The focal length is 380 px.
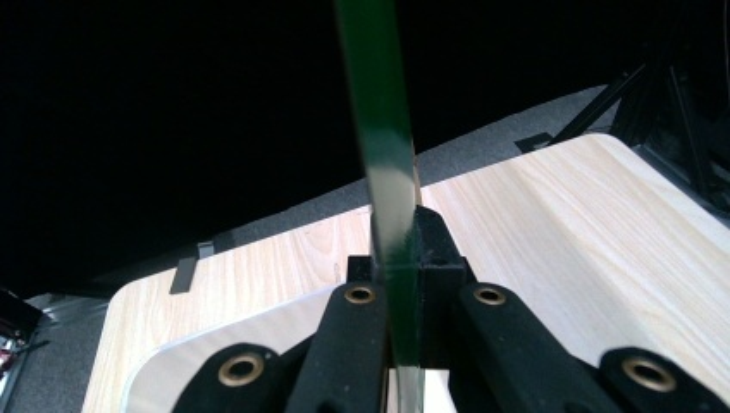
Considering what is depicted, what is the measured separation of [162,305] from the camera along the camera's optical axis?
0.393 meters

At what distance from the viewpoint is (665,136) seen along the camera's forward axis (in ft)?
4.021

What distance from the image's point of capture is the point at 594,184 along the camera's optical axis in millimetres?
394

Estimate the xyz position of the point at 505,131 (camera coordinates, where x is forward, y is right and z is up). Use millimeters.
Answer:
(1229, 463, 246)

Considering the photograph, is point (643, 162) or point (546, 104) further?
point (546, 104)

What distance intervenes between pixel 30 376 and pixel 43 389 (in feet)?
0.266

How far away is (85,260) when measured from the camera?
39.57 inches

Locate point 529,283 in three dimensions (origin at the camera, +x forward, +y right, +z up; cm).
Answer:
(33.7, 14.9, -6.9)

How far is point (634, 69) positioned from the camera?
108.8 centimetres

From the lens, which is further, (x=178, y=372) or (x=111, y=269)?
(x=111, y=269)

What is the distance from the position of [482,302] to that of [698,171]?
1.493 metres

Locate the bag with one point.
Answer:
(388,172)

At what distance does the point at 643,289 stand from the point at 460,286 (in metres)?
0.328

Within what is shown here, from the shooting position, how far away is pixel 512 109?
3.821ft

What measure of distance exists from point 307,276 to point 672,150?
1.386 metres

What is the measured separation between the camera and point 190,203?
0.967 m

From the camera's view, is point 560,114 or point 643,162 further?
point 560,114

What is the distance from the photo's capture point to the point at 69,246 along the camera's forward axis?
962 mm
